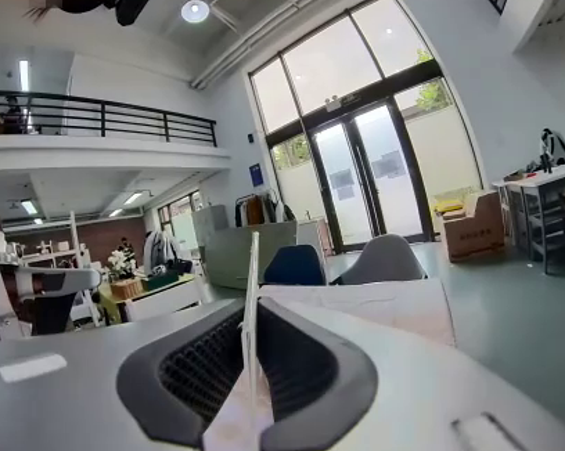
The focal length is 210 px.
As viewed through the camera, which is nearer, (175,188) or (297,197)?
(297,197)

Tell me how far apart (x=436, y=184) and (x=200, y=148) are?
14.452ft

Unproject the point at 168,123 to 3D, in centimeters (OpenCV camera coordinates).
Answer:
(-239.5, -211.8, 368.1)

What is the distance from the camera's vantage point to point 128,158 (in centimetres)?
278.5

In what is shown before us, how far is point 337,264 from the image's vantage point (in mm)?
3459

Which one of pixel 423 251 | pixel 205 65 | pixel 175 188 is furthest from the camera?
pixel 175 188

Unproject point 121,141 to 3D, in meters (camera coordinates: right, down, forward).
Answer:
(-2.594, -1.301, 2.618)

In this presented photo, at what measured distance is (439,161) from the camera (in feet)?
9.302

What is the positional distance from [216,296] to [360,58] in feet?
16.255

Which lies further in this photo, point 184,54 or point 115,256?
point 184,54

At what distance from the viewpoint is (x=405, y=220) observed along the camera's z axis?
131.11 inches

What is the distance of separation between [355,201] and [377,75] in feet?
7.448

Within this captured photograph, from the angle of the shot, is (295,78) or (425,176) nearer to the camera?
(425,176)

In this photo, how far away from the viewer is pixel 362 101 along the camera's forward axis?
3.160m

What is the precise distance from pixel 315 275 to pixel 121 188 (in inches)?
203.95

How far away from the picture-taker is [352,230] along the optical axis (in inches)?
150.70

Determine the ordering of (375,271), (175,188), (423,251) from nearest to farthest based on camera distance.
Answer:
(375,271)
(423,251)
(175,188)

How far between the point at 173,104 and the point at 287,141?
2.745 m

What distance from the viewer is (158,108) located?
3.527 meters

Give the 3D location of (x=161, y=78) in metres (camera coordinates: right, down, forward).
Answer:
(-2.748, -3.355, 3.600)

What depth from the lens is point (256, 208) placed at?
3.968 meters

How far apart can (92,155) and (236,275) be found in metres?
3.099

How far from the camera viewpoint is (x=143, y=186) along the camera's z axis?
15.431 ft
